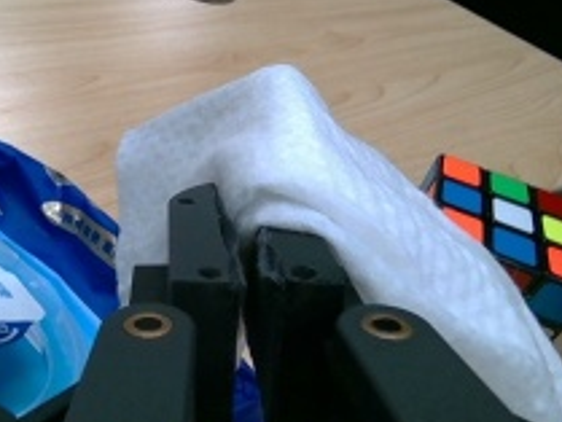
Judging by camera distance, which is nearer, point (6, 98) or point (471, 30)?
point (6, 98)

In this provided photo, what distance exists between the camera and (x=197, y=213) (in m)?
0.10

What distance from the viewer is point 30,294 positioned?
0.18 m

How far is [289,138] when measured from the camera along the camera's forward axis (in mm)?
107

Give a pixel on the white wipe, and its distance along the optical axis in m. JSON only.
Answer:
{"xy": [315, 173], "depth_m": 0.099}

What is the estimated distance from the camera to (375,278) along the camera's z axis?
91 mm

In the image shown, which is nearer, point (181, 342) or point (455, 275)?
point (181, 342)

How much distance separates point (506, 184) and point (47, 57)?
25.5 cm

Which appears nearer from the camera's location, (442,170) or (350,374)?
(350,374)

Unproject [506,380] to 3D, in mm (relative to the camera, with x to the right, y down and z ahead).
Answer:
(31, 24, 87)

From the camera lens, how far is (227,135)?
0.12 m

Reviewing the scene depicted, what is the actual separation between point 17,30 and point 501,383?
35.4 centimetres

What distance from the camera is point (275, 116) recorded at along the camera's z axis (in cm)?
11.6

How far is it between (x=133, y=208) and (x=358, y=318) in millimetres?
73

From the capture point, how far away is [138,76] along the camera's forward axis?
1.135ft

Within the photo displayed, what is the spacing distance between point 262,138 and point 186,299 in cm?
4.1

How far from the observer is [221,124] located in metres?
0.13

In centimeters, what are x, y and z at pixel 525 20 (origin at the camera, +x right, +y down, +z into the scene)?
(37.2, -29.6, 99.8)
